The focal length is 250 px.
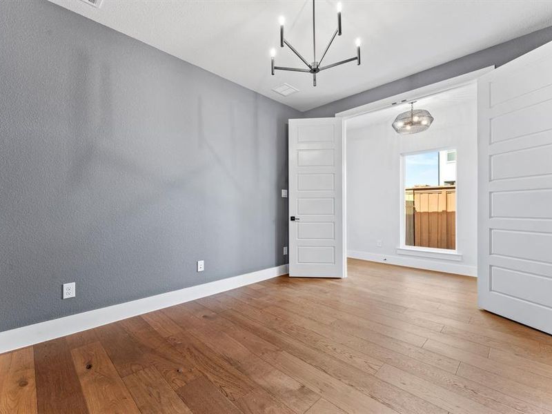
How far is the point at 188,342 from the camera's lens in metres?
2.02

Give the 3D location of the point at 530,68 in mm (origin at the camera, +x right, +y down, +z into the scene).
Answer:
(2262, -1233, 2300)

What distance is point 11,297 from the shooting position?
1.89 metres

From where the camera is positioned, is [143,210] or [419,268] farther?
[419,268]

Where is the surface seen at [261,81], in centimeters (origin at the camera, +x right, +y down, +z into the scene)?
(-20, -172, 347)

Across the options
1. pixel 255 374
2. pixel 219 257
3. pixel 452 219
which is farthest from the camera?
pixel 452 219

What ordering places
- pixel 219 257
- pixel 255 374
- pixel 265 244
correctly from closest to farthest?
pixel 255 374, pixel 219 257, pixel 265 244

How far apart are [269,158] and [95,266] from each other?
8.68ft

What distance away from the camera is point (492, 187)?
8.45ft

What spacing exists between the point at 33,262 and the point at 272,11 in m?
2.88

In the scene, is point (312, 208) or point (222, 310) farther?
point (312, 208)

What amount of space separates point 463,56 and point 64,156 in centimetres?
423

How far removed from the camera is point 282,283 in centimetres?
363

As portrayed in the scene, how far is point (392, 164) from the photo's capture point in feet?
16.6

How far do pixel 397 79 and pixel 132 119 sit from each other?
3.32m

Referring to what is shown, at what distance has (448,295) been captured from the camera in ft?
10.2

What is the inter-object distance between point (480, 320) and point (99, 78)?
4232mm

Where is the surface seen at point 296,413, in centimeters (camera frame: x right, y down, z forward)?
(10, 106, 131)

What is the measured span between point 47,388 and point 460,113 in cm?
583

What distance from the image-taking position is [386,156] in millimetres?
5149

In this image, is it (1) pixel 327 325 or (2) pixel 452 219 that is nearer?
(1) pixel 327 325

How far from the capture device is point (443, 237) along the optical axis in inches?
189

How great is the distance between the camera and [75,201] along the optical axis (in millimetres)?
2189
